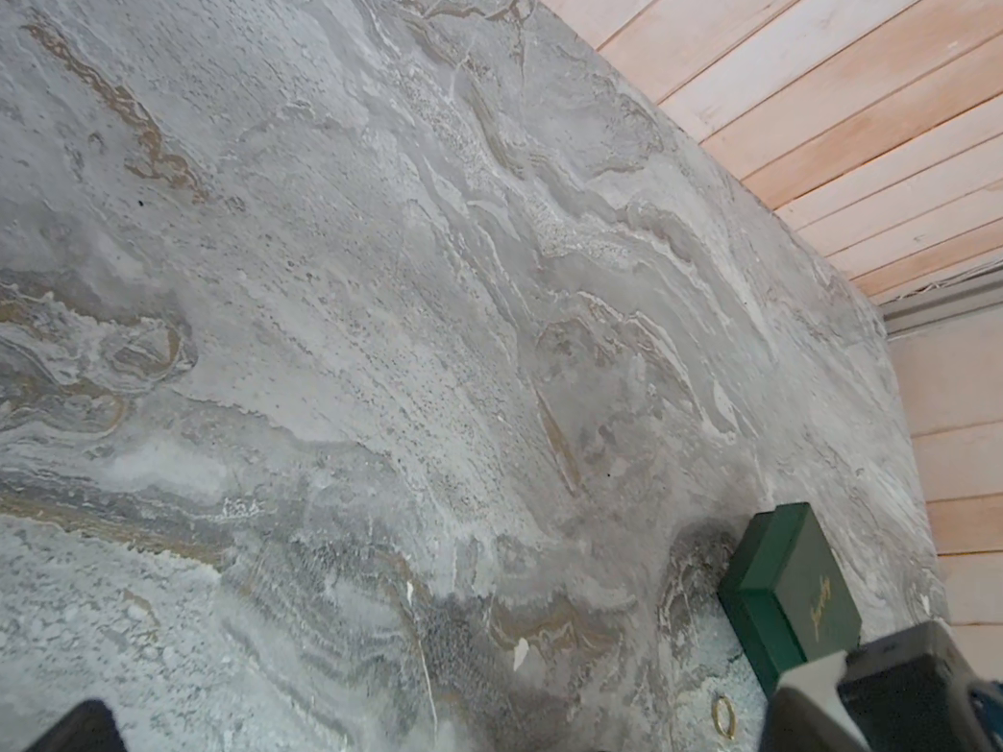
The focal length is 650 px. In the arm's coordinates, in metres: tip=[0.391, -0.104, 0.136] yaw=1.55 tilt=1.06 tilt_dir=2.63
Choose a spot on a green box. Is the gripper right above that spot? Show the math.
Green box: pixel (787, 601)
Going straight down, the gripper lands at: (167, 693)
Error right in the picture: about 0.310 m
Error up in the picture: about 0.033 m
Picture right, in the arm's axes = (cos(yaw), sin(yaw)) = (cos(1.55), sin(1.55)) = (0.021, 1.000)
Picture up, in the arm's axes = (-sin(yaw), cos(yaw)) = (-1.000, 0.021)
Move = error right * picture right + error up * picture up = 0.310 * (0.021, 1.000) + 0.033 * (-1.000, 0.021) = (-0.026, 0.311) m
Target = tip + move = (0.391, -0.104) + (-0.026, 0.311) = (0.365, 0.207) m
Distance to move = sqrt((-0.026)^2 + 0.311^2) = 0.312 m
Lined up (within 0.02 m)? 0.312 >= 0.02, so no
